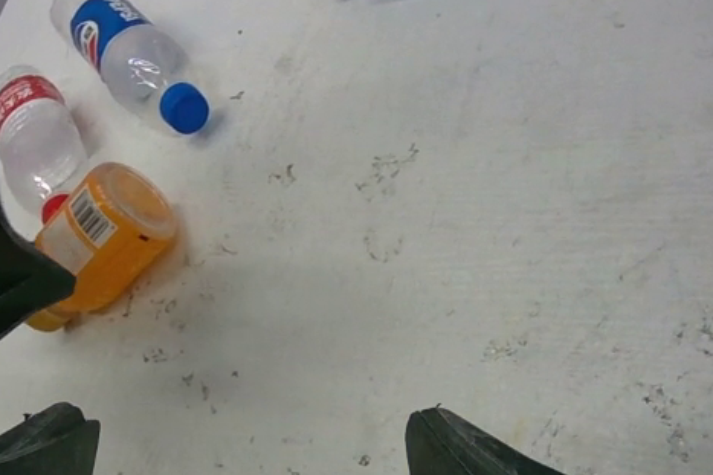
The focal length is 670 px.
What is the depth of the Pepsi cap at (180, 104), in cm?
42.4
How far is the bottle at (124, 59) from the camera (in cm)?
48.9
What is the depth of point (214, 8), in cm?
52.1
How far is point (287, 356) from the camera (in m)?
0.346
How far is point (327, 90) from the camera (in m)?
0.410
